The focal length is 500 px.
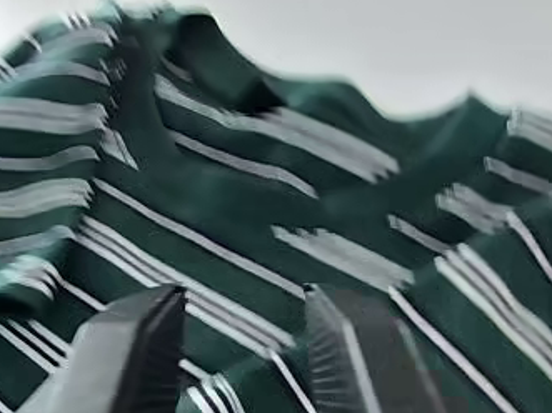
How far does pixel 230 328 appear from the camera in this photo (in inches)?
5.92

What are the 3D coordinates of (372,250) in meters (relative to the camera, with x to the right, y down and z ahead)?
(0.032, 0.015, 0.166)

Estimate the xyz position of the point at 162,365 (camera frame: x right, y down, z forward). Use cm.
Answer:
(-1.7, 2.4, 7.4)

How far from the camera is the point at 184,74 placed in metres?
0.228

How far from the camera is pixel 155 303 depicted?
0.273 feet

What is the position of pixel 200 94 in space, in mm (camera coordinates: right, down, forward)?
(-32, -47, 220)

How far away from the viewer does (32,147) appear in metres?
0.190

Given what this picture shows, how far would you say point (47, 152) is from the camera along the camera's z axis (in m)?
0.191

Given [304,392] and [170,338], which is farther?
[304,392]

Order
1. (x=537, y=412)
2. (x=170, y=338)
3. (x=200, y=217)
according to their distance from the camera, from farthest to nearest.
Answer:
(x=200, y=217)
(x=537, y=412)
(x=170, y=338)

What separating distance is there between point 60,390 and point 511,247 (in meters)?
0.130

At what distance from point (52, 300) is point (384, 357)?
0.407 ft

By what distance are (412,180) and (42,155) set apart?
136 mm

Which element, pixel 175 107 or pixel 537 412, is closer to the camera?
pixel 537 412

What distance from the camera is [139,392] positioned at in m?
0.063

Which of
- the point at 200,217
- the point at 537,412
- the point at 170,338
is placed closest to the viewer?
the point at 170,338

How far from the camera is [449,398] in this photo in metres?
0.064

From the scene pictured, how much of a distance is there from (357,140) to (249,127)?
0.042m

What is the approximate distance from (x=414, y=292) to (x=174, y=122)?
118mm

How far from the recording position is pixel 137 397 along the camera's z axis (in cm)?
6.3

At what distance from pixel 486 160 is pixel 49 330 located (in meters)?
0.157

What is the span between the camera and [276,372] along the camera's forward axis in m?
0.132
